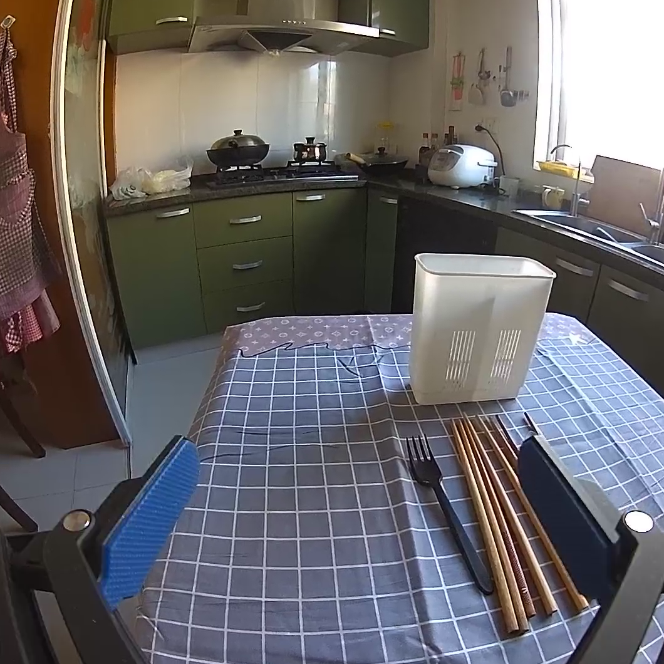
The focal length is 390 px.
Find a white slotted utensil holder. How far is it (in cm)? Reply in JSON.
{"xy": [480, 329], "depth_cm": 37.9}
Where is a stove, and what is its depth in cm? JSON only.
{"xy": [267, 174], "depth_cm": 184.5}
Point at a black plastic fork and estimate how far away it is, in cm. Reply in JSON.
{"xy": [445, 506], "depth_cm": 29.6}
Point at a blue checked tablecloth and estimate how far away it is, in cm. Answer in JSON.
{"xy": [311, 525], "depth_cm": 28.2}
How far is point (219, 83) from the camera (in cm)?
172.6
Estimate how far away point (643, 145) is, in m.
1.099
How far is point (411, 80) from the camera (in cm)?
203.2
